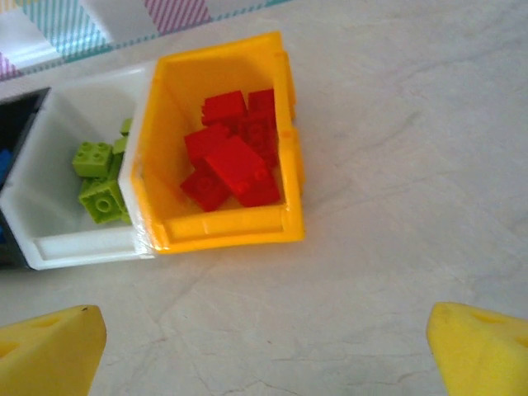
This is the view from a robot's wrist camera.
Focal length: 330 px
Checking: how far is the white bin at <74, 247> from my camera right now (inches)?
Close to 10.6in.
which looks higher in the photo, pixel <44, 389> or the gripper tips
The gripper tips are higher in the photo.
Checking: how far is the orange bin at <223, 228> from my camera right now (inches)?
Close to 9.7in.
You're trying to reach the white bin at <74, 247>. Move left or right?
The answer is left.
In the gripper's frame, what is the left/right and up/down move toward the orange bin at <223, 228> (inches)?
It's 1.2in to the left and 2.2in down in the gripper's frame.
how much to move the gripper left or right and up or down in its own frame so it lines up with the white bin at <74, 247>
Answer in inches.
In the gripper frame, pointing the fingers straight at the white bin at <74, 247> calls for a shift of 6.2in to the left and 3.3in down.
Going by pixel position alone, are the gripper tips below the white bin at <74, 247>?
Yes.
